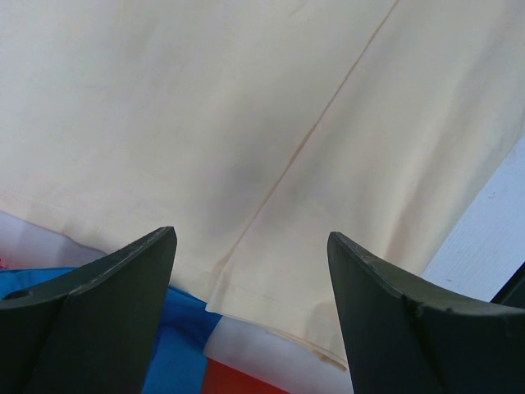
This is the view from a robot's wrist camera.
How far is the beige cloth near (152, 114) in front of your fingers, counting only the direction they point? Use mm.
Approx. 109 mm.
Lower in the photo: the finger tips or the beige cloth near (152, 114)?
In the photo, the finger tips appear lower than the beige cloth near (152, 114).
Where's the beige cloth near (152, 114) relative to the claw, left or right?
My answer: left.
